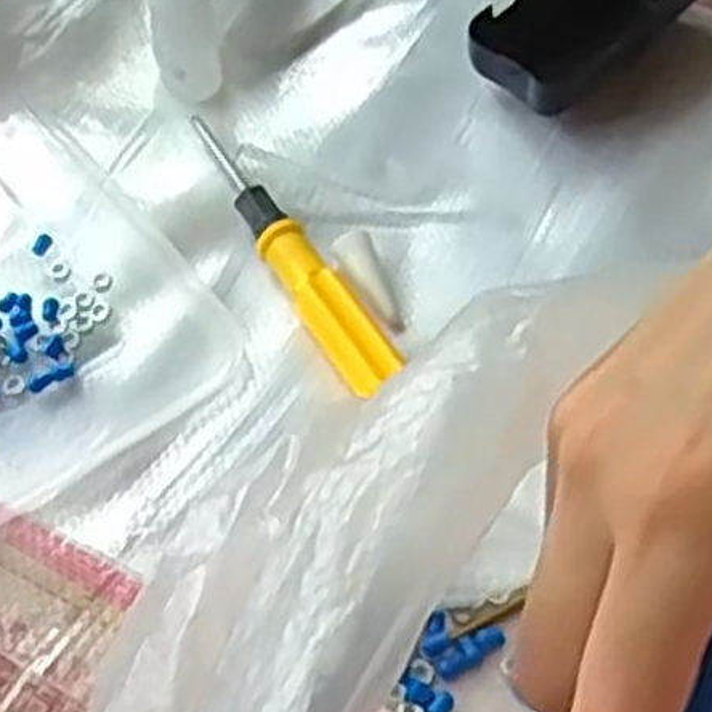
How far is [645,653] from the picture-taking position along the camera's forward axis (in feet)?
0.766

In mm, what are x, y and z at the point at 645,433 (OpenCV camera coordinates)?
(56, 15, 238)

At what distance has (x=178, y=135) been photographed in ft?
1.466

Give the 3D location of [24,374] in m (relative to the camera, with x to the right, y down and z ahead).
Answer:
(-0.107, 0.006, 0.384)

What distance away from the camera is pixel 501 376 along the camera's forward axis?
267mm

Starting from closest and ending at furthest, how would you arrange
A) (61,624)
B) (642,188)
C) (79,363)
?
(61,624) < (79,363) < (642,188)

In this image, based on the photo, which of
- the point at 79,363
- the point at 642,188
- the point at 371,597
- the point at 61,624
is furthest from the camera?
the point at 642,188

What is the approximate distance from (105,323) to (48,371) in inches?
1.01

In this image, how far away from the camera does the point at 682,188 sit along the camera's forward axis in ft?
1.462

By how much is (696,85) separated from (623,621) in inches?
11.92

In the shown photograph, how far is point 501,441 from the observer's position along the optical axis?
0.268m

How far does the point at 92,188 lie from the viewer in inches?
17.03

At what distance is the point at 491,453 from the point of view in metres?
0.267

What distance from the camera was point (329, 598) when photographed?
0.235 m

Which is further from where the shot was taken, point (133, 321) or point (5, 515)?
point (133, 321)

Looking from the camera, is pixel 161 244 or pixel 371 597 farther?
pixel 161 244

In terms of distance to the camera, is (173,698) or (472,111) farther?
(472,111)

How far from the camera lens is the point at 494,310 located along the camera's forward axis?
275 millimetres

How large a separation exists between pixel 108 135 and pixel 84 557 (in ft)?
0.561

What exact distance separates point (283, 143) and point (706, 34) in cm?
18.6

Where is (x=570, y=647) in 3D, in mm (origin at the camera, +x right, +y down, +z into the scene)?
(44, 59, 255)

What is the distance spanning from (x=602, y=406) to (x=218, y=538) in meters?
0.089

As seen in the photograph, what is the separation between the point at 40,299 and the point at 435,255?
0.137 metres
